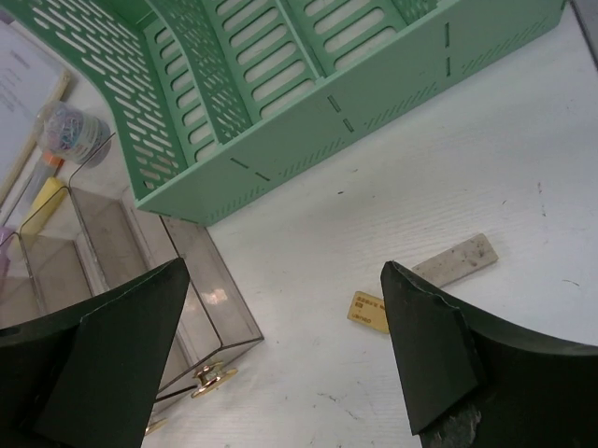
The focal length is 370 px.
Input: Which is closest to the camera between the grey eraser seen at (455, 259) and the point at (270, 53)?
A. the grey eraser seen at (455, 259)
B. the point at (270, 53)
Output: A
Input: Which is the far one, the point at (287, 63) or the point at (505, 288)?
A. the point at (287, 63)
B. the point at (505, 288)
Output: A
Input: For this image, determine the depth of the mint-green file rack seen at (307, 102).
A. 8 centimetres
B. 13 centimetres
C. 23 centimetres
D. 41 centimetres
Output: C
